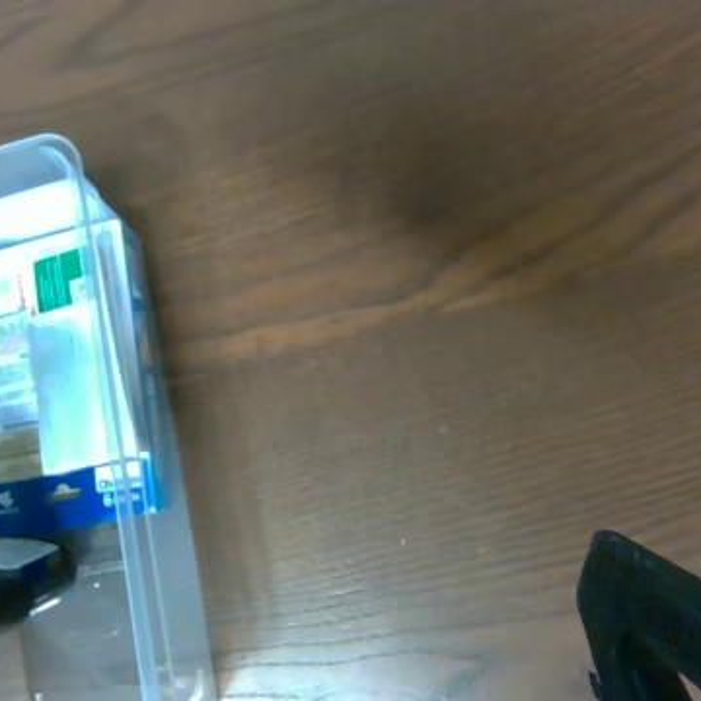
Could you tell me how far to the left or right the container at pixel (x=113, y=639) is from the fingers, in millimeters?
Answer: left 88 millimetres
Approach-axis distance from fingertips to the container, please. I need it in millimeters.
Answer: ~183 millimetres
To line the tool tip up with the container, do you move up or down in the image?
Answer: down
